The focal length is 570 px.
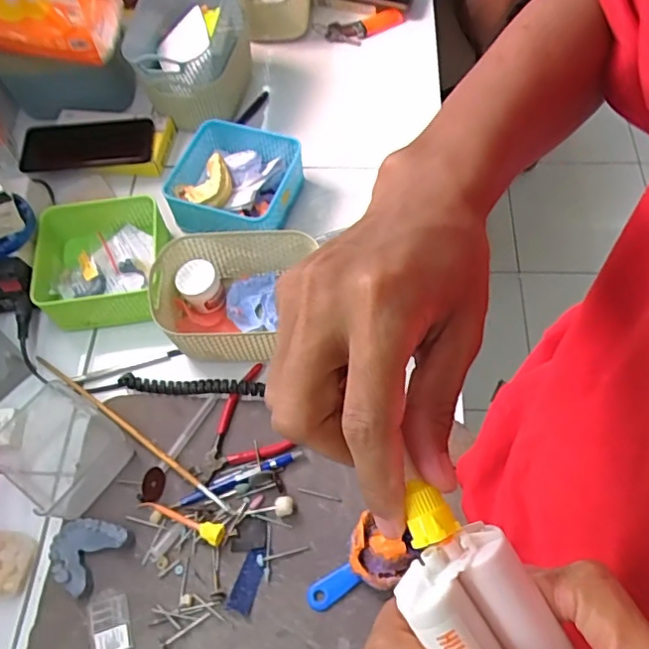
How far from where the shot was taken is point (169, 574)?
0.505 meters

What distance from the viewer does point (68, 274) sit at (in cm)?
62.5

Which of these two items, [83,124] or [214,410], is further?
[83,124]

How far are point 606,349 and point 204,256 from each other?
423 millimetres

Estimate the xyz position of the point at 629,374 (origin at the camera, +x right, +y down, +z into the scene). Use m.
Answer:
(0.159, 0.026, 0.298)

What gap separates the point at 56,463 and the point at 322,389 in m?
0.465

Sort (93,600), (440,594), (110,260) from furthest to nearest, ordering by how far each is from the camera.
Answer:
1. (110,260)
2. (93,600)
3. (440,594)

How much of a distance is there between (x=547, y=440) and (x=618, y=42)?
23.7 cm

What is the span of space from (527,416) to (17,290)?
50.4 centimetres

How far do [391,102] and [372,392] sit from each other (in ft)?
2.855

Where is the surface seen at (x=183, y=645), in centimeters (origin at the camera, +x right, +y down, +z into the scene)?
(-11.9, 27.0, 47.9)

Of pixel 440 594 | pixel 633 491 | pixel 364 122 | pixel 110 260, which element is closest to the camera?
pixel 440 594

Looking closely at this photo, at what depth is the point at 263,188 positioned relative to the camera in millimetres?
658

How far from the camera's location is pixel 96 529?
0.506 metres

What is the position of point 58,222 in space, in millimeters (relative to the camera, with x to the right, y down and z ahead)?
(-295, -113, 632)

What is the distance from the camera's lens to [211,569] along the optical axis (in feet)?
1.664

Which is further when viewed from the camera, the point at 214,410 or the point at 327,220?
the point at 327,220

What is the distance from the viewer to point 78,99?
753 mm

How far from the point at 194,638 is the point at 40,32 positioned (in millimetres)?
614

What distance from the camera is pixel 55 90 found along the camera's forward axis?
2.384 feet

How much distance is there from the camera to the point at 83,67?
0.701 m

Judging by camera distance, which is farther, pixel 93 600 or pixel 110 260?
pixel 110 260

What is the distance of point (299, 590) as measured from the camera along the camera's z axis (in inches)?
19.62
